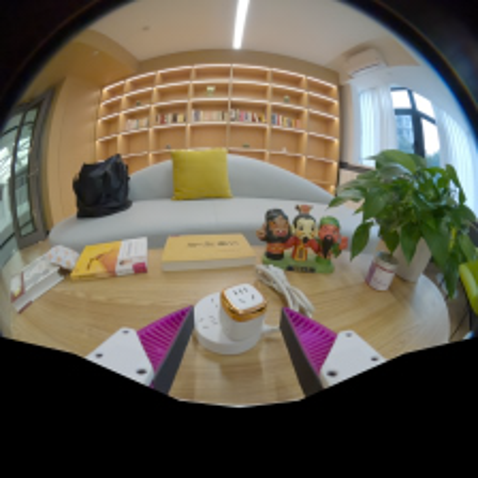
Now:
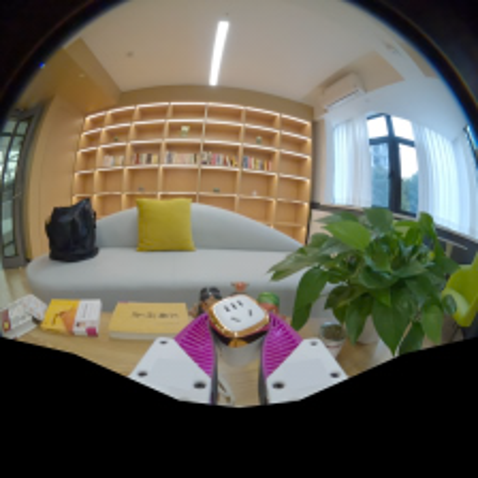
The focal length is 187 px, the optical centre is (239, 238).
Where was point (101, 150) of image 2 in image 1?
[123, 115]
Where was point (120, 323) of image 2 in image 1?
[175, 253]
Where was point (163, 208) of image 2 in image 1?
[198, 157]
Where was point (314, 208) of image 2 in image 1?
[343, 167]
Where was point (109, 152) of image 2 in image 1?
[132, 116]
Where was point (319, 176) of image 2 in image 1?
[346, 137]
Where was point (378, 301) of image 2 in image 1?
[426, 225]
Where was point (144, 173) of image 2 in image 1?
[170, 133]
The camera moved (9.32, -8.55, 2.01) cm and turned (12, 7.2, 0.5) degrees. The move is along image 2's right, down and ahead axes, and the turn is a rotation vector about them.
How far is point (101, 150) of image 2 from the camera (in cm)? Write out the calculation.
Same point in image 1: (123, 115)
Lens distortion: too large to triangulate
Depth by eye ≈ 200.8 cm
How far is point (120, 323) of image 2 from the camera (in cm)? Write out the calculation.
Same point in image 1: (175, 253)
Lens distortion: too large to triangulate
Depth by eye ≈ 33.5 cm
